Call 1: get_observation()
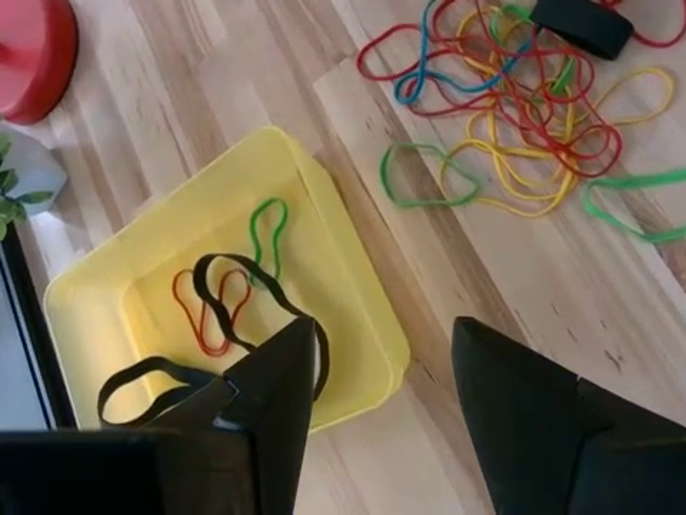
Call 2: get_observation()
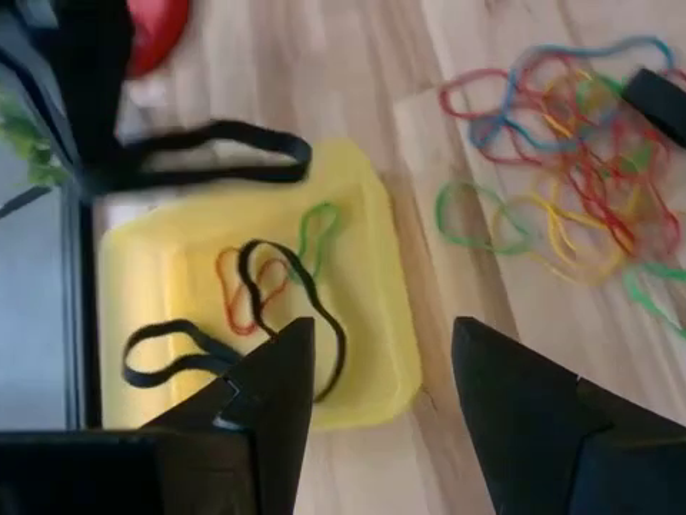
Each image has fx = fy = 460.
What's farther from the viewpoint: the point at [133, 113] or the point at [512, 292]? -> It's the point at [133, 113].
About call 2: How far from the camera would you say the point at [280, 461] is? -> Looks like 0.072m.
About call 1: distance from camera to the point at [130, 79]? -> That's 0.441m.
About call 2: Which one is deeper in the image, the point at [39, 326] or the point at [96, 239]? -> It's the point at [39, 326].
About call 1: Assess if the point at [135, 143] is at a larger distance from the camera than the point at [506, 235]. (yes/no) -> yes
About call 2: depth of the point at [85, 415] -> Roughly 0.456m from the viewpoint.
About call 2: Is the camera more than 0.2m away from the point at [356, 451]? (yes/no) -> yes
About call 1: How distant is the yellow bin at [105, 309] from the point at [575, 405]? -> 0.436m or so.
